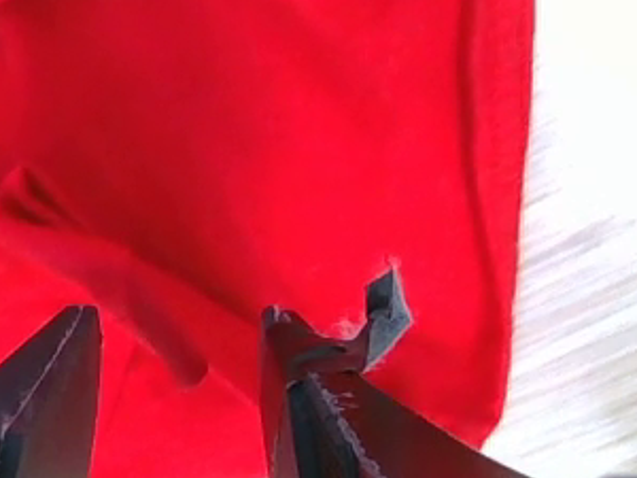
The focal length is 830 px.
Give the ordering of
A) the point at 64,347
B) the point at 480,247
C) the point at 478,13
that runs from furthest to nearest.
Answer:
the point at 480,247 → the point at 478,13 → the point at 64,347

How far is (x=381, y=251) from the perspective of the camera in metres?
0.203

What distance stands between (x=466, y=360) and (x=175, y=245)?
0.077m

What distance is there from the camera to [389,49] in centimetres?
18.6

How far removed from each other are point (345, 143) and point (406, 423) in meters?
0.104

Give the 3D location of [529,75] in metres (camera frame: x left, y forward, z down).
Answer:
(-0.045, 0.189, -0.036)

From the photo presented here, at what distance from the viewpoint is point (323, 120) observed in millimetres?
192

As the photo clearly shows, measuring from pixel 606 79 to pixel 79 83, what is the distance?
0.118 meters

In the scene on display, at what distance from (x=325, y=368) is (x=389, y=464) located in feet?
0.110

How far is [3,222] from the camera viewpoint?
18.7 cm

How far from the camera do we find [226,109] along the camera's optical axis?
0.628 feet

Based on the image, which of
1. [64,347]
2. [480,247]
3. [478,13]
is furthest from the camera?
[480,247]

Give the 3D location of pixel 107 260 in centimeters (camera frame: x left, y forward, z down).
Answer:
(4.9, 18.9, 0.5)

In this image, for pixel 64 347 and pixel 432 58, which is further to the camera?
pixel 432 58

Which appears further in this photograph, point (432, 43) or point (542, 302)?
point (542, 302)

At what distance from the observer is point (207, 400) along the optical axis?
0.214 meters

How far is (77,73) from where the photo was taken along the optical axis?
0.189 metres

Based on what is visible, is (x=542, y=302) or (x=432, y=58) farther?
(x=542, y=302)

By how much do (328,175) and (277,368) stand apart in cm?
7.7

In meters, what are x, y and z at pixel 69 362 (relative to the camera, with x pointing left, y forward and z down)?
(0.035, 0.113, 0.017)

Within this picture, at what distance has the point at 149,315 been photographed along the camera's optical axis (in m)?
0.188

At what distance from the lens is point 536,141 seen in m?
0.196

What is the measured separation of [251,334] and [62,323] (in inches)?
3.14
